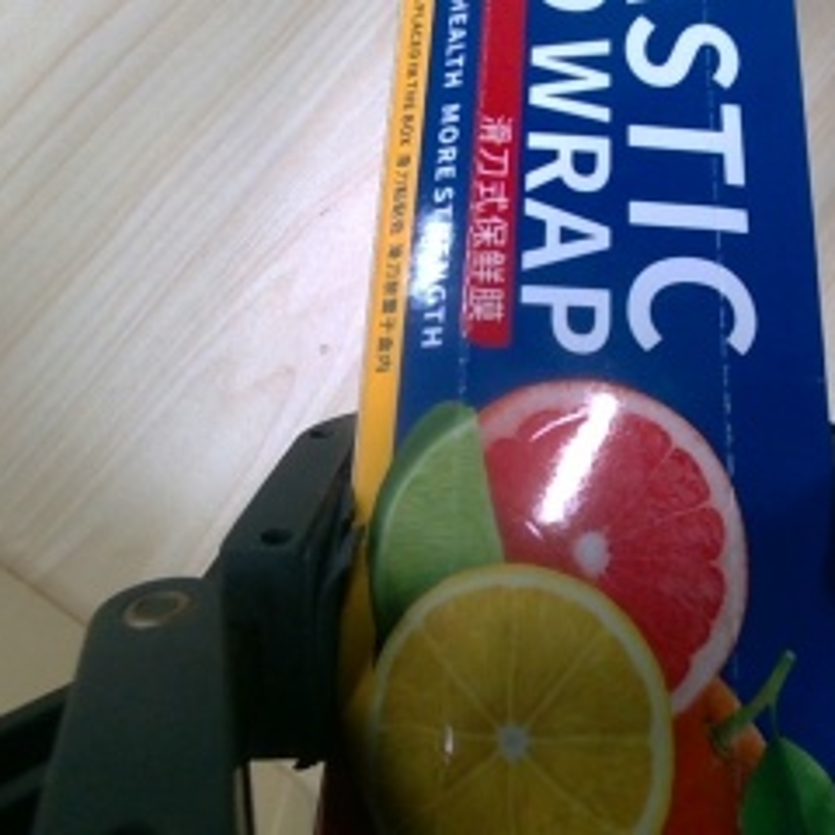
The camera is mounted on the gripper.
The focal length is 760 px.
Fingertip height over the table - 17.6 cm.
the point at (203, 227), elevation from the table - 0.0 cm.
